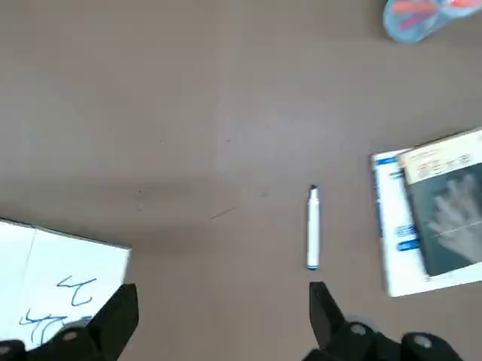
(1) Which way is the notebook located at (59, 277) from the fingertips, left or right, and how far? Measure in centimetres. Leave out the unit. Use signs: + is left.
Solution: +26.8
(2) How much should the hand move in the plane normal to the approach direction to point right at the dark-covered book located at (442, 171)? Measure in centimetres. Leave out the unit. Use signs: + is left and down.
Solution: -31.9, -3.7
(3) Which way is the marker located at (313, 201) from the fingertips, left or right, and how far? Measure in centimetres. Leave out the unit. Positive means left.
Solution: -12.1
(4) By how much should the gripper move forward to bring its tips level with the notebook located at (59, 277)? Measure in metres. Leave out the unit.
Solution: 0.267
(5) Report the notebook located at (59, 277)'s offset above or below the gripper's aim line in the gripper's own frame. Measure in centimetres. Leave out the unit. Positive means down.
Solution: +12.2
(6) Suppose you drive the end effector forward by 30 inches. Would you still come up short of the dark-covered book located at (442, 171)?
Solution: no
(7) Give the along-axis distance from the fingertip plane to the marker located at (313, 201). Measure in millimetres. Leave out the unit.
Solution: 307
